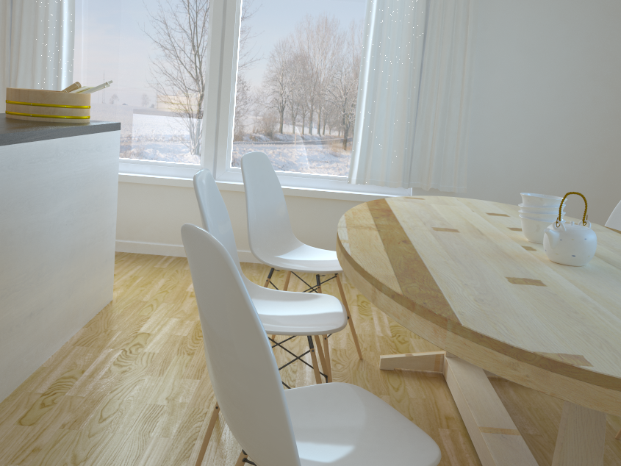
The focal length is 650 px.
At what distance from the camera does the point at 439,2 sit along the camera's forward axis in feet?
13.4

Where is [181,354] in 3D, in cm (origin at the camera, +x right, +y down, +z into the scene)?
(-56, 53, 289)

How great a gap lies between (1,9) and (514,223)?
140 inches

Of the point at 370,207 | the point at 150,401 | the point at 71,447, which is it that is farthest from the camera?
the point at 370,207

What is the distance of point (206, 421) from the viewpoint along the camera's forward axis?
2342 millimetres

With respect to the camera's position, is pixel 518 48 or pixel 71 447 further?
pixel 518 48

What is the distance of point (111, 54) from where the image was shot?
4372 millimetres

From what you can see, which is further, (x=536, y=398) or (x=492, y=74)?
(x=492, y=74)

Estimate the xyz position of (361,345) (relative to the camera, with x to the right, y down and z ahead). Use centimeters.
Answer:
(25, 54, 316)

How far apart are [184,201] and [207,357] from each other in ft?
10.7

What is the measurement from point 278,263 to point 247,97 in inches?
79.3

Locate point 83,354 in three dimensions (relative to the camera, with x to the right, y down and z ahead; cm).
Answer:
(-96, 51, 281)

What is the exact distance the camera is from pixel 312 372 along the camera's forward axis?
2820mm

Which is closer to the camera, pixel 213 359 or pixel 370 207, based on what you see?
pixel 213 359

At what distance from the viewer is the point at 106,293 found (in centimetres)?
341

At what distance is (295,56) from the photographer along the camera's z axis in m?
4.34

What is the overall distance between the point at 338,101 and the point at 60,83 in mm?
1851

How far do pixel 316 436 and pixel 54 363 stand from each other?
168 cm

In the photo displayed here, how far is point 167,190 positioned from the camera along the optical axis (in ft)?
14.6

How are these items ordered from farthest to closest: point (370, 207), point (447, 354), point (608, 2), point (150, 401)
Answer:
point (608, 2) → point (447, 354) → point (370, 207) → point (150, 401)

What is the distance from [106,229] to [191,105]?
1424 millimetres

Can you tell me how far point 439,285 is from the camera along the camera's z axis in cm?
157

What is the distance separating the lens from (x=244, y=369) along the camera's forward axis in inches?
43.9
